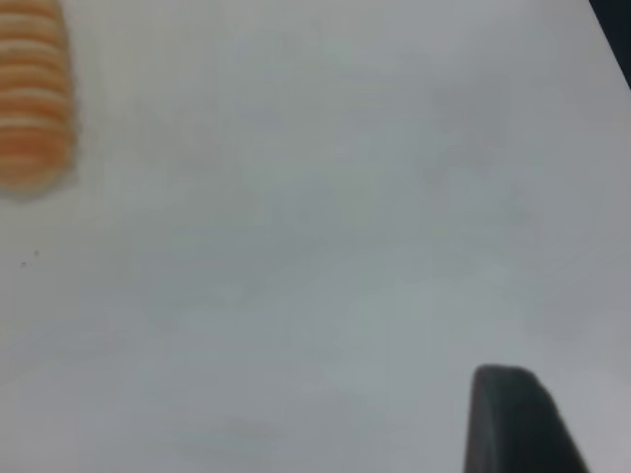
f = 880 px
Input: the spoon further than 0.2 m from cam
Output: There isn't a spoon in this view.
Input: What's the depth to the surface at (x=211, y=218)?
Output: 0.460 m.
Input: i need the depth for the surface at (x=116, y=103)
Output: I'd say 0.486 m.
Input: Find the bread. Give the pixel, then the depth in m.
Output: (x=12, y=70), 0.443 m
